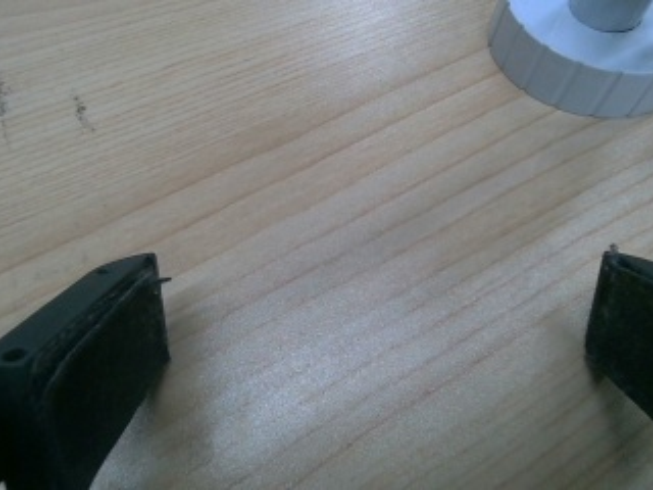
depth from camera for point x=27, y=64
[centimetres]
13.4 cm

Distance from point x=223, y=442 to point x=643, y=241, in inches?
4.2 in

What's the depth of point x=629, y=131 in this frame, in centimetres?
12.0 cm

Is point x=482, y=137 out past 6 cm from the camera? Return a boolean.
true

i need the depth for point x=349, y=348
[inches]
3.7 in

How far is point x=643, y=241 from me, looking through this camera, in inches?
4.1 in

